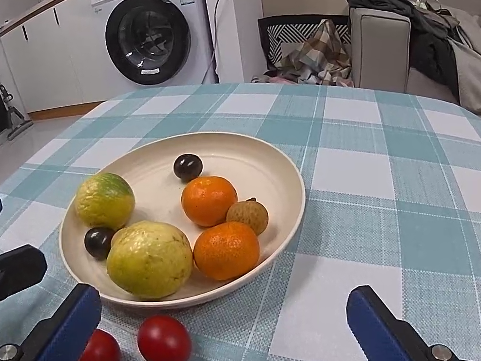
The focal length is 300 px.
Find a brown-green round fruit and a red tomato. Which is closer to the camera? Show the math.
Brown-green round fruit: at (249, 213), depth ≈ 20.0 cm
Red tomato: at (162, 338), depth ≈ 14.1 cm
Compare the depths: 14.1 < 20.0
Answer: red tomato
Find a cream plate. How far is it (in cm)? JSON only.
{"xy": [259, 171], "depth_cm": 26.8}
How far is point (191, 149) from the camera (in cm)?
30.5
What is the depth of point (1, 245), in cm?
25.7
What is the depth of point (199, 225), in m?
0.233
